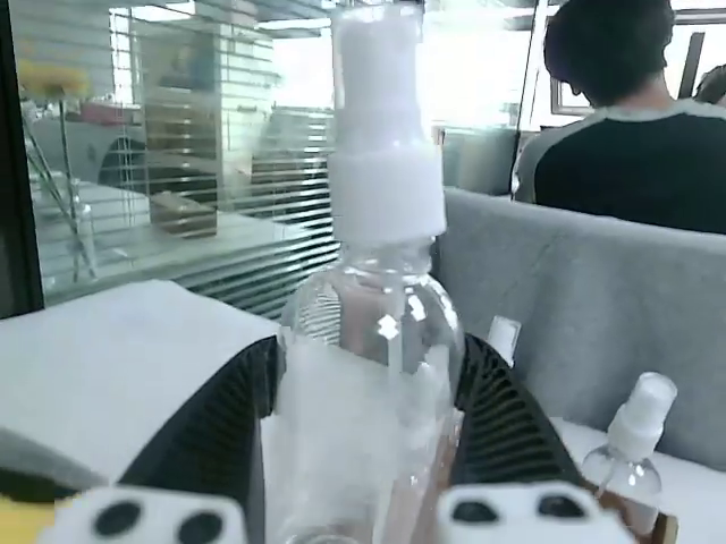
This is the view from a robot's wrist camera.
Distance from camera to the point at (109, 48): does it exceed 40cm? Write 1 for yes and 0 for no.
Answer:
1
Compare the depth of the point at (79, 423) and the point at (372, 152). Which is farther?
Answer:
That's the point at (79, 423).
The point at (568, 316) further away than the point at (407, 330)? Write 1 for yes and 0 for no.
Answer:
1
Give me the difference in range between the point at (280, 77) and the point at (629, 334), the first being farther.
Answer:
Just about 57.7cm.
how far the point at (407, 330) from the point at (280, 77)
Answer:
About 102.5cm apart.
